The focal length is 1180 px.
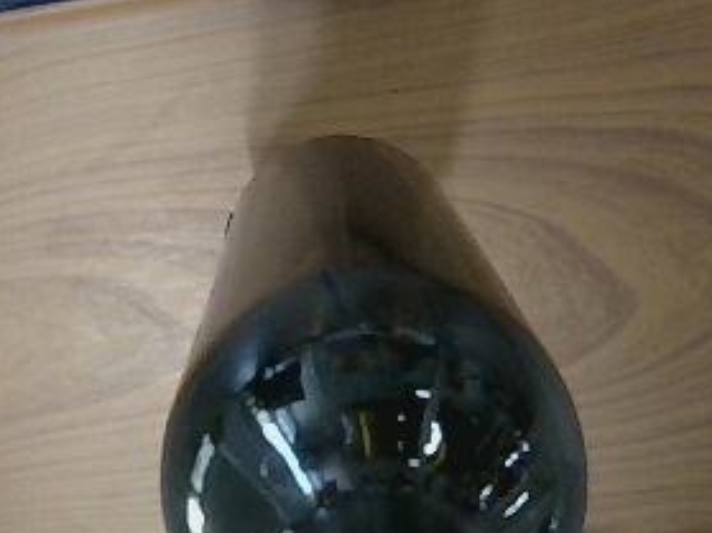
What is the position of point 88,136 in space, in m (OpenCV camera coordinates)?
(-0.087, -0.042, 0.377)

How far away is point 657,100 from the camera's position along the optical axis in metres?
0.378

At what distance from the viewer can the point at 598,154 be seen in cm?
38.3

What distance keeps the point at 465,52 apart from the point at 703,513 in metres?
0.188

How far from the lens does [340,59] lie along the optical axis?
371mm

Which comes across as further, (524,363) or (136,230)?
(136,230)

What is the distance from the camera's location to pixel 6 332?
1.308 feet

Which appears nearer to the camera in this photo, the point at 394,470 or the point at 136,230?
the point at 394,470

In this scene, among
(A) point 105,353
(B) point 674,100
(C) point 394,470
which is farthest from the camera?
(A) point 105,353

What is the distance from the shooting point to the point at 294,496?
182mm

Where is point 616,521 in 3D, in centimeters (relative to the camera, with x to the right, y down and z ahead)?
(9.3, 9.1, 42.9)

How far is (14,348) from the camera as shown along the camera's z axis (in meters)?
0.401

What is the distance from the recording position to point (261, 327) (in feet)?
0.659

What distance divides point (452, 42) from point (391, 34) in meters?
0.019

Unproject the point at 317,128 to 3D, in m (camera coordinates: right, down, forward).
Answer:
(-0.012, -0.044, 0.378)

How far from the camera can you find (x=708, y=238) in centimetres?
39.4

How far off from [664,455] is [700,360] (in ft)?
0.122

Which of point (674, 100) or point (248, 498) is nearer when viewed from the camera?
point (248, 498)

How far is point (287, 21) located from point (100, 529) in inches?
7.66

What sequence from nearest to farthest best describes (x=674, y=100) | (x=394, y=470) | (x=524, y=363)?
(x=394, y=470) < (x=524, y=363) < (x=674, y=100)

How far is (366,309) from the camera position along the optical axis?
0.649 ft

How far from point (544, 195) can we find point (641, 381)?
76mm

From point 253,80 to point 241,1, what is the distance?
25 mm
